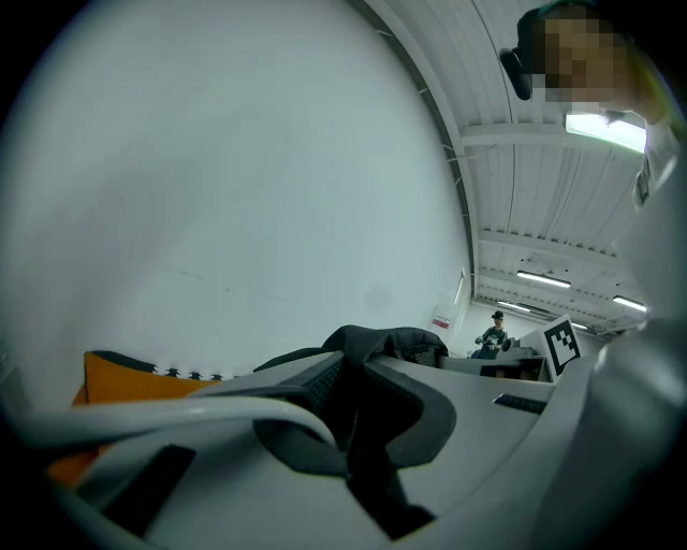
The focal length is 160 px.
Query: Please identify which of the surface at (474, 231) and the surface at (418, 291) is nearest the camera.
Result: the surface at (418, 291)
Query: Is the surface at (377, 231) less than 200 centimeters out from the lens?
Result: yes
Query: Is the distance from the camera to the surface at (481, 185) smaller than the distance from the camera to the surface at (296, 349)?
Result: no
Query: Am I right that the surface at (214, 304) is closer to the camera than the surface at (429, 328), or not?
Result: yes
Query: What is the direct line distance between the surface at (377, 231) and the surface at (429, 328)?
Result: 137 centimeters
